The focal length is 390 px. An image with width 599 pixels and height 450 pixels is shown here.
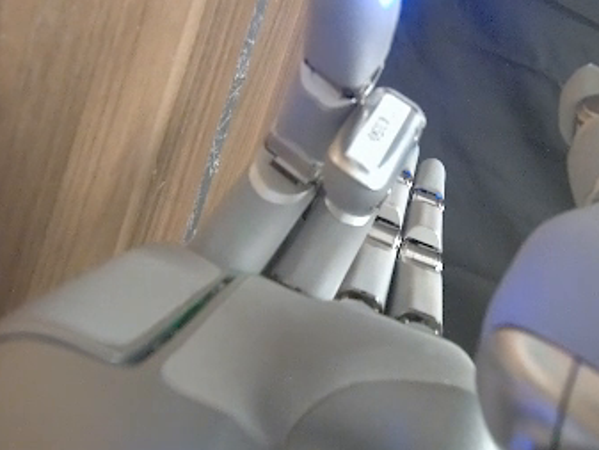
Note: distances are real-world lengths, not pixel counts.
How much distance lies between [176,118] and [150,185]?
3.7cm

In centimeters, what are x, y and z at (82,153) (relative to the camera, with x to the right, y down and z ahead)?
(-8.4, -2.7, 18.0)

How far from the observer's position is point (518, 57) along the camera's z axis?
502 mm

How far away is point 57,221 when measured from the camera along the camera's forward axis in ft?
0.596

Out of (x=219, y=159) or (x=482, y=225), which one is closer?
(x=219, y=159)

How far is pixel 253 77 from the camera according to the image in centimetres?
32.3

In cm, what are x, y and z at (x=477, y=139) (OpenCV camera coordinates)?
(25.7, -11.5, 52.7)

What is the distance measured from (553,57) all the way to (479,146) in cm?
15.8

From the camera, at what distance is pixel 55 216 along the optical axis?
0.590 ft

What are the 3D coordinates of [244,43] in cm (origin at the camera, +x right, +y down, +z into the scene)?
(-3.6, -11.6, 28.3)

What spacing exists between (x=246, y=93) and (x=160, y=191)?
0.107m

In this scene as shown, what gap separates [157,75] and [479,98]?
46.2 centimetres

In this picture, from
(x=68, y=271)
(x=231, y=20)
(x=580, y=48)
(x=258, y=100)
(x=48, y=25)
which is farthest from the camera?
(x=580, y=48)

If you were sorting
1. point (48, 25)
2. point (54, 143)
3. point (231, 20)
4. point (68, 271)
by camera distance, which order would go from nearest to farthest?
point (48, 25)
point (54, 143)
point (68, 271)
point (231, 20)

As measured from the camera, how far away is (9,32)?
0.432ft

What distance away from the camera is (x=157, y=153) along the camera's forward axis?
0.760 feet

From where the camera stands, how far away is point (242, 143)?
0.352 metres

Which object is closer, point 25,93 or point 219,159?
point 25,93

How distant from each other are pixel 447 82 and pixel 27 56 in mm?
504

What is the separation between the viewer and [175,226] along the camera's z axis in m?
0.289

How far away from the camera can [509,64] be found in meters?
0.506

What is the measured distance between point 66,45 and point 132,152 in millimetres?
65

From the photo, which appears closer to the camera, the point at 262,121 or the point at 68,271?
the point at 68,271
